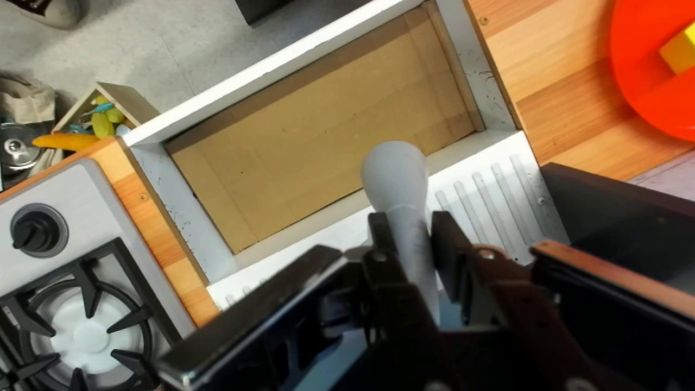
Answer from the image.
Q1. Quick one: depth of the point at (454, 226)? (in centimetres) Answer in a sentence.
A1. The distance between the camera and the point at (454, 226) comes out to 15.2 cm.

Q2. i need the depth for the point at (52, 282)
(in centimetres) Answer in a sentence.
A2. Along the camera's viewing axis, the point at (52, 282) is 35.3 cm out.

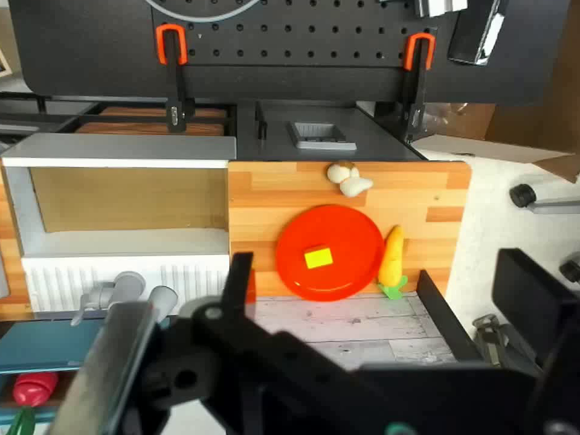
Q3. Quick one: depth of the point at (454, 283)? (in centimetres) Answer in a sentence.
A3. The distance between the camera and the point at (454, 283) comes out to 141.1 cm.

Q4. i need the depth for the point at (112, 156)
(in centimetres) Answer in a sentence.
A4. Along the camera's viewing axis, the point at (112, 156) is 67.8 cm out.

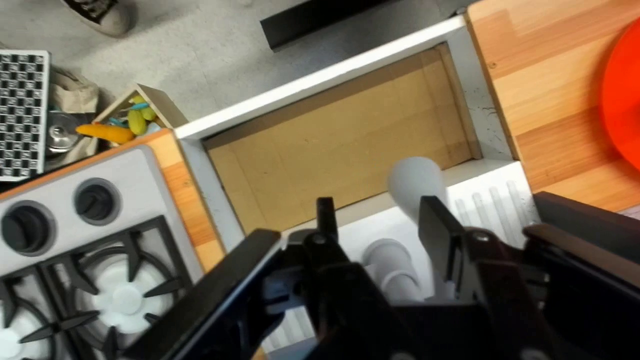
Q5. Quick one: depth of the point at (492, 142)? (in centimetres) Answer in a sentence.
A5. The distance between the camera and the point at (492, 142) comes out to 42.2 cm.

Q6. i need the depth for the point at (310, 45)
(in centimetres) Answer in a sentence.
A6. Along the camera's viewing axis, the point at (310, 45) is 95.2 cm out.

